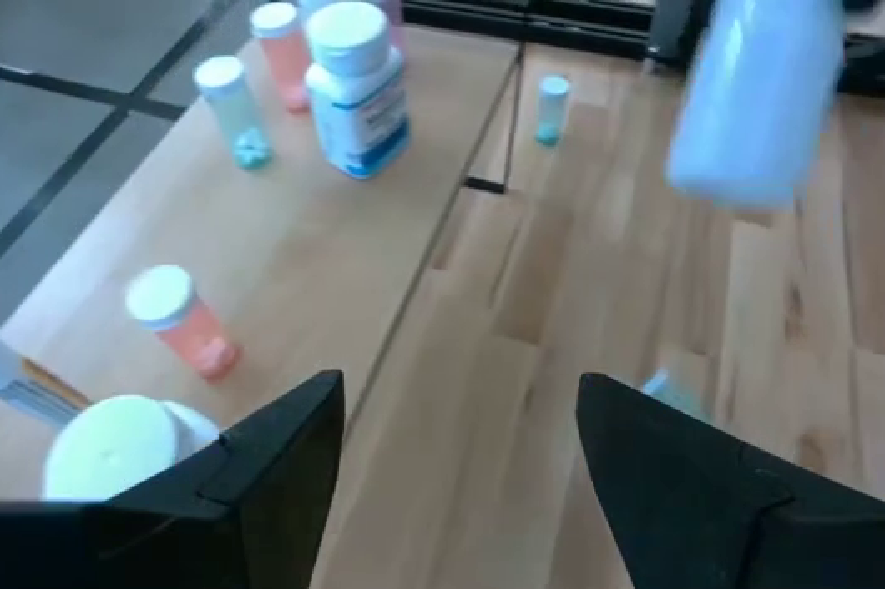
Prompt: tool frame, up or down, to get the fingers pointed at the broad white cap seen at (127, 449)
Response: In the gripper's frame, pointing straight at the broad white cap seen at (127, 449) requires the gripper to move down.

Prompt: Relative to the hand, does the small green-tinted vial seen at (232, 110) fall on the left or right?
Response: The small green-tinted vial seen at (232, 110) lies to the gripper's left.

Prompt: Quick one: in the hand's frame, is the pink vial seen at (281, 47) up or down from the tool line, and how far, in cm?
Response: The up/down move of the end effector in its own frame that lines it up with the pink vial seen at (281, 47) is 9.0 cm up.

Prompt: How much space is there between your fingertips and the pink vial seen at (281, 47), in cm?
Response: Right now, the pink vial seen at (281, 47) is 28.8 cm from the gripper tips.

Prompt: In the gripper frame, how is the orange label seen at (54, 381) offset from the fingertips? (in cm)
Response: The fingertips will meet the orange label seen at (54, 381) after a gripper-frame move of 16.6 cm to the left, 5.2 cm down and 10.4 cm forward.

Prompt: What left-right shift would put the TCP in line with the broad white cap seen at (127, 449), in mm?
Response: Laterally, the broad white cap seen at (127, 449) lies away from the gripper tips by 97 mm to the left.

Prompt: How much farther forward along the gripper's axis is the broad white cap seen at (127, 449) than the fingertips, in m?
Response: The along-axis distance from the fingertips to the broad white cap seen at (127, 449) works out to 0.038 m.

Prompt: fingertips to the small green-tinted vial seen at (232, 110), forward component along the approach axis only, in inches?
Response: Along the gripper's pointing direction, the small green-tinted vial seen at (232, 110) lies ahead of the fingertips by 8.8 in.

